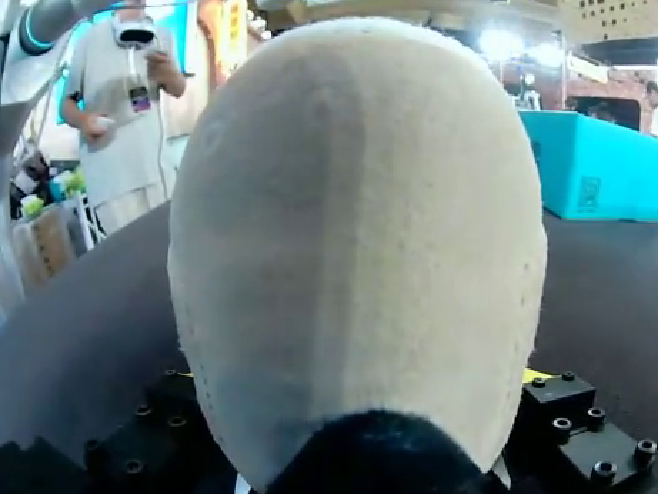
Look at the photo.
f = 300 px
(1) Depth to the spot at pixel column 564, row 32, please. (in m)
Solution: about 2.913 meters
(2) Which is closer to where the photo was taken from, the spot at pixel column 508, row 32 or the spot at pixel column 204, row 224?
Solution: the spot at pixel column 204, row 224
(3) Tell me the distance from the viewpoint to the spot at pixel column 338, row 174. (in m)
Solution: about 0.041 meters
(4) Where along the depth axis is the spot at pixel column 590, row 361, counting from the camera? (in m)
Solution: about 0.106 meters
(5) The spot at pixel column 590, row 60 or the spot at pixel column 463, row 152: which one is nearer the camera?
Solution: the spot at pixel column 463, row 152
